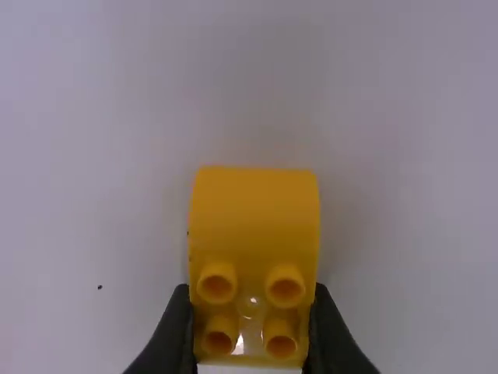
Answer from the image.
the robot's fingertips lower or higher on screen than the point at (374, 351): Higher.
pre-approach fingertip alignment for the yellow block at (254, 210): 0 mm to the right, 39 mm up.
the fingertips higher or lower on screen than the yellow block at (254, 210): Lower.
